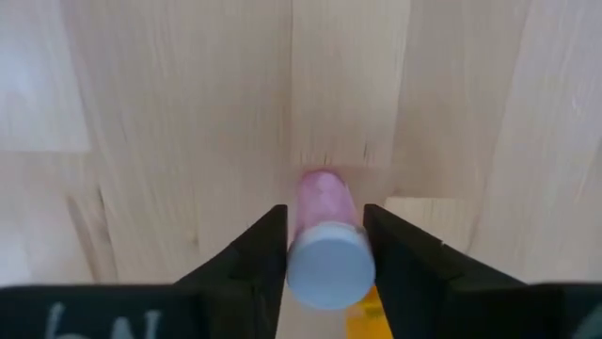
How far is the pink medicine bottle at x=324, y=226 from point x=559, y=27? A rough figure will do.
I get 5in.
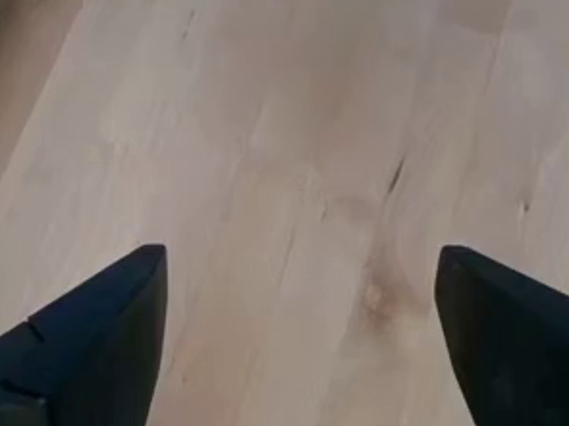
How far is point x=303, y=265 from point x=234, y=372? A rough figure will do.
I get 3in.
